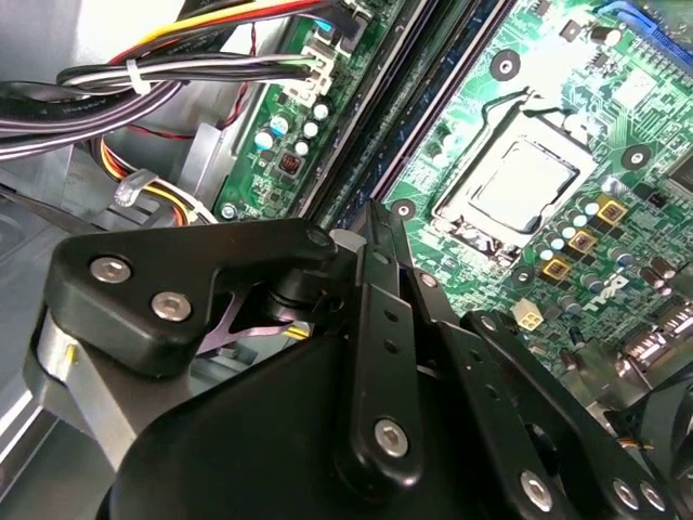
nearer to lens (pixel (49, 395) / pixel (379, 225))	pixel (49, 395)
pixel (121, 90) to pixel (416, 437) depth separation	0.067 m
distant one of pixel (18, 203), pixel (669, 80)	pixel (669, 80)
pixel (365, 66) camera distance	0.173 m
